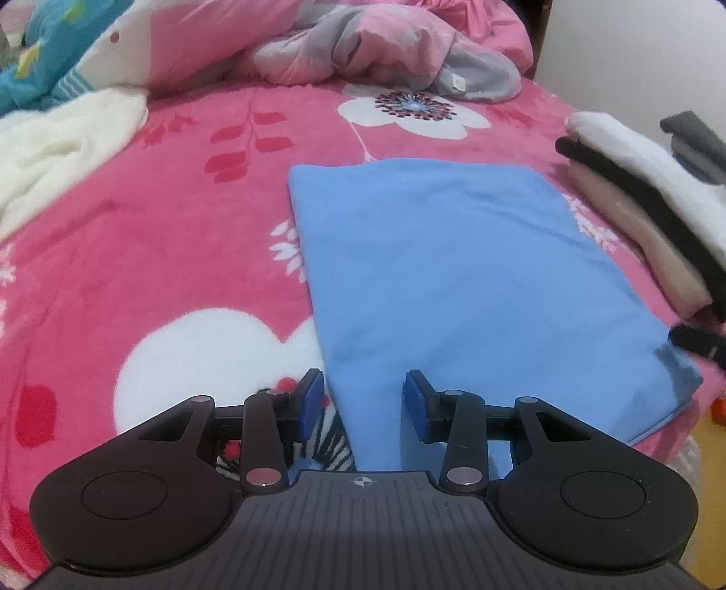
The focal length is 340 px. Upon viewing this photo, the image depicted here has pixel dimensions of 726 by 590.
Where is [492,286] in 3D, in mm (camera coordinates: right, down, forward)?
(77, -6, 195)

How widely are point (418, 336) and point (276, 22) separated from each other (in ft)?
1.929

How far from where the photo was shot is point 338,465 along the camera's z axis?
0.445ft

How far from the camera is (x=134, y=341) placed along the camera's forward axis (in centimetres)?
16.7

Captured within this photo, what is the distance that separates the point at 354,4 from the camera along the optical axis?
0.479 m

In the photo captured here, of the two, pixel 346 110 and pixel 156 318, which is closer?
pixel 156 318

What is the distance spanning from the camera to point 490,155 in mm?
367

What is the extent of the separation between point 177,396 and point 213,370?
2.5 cm

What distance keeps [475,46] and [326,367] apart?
2.262 ft

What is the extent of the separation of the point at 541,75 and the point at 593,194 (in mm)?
1953

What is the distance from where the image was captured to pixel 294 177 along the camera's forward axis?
26.1 cm

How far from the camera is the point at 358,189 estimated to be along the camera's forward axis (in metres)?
0.252

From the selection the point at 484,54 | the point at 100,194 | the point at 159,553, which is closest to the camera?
the point at 159,553

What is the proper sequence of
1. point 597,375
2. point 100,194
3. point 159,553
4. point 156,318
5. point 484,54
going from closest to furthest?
point 159,553 → point 597,375 → point 156,318 → point 100,194 → point 484,54

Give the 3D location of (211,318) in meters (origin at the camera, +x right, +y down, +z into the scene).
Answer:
(-0.090, 0.013, 0.184)

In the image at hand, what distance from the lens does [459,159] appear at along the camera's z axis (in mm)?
350

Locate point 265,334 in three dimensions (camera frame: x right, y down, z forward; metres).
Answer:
(-0.055, 0.021, 0.180)

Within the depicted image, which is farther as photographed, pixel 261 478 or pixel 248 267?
pixel 248 267

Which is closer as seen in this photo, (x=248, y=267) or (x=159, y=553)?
(x=159, y=553)

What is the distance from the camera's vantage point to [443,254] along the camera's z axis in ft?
0.695

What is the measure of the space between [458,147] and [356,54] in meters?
0.245

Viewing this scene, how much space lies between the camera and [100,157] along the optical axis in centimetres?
32.3

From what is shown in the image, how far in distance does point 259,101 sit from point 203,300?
406 mm
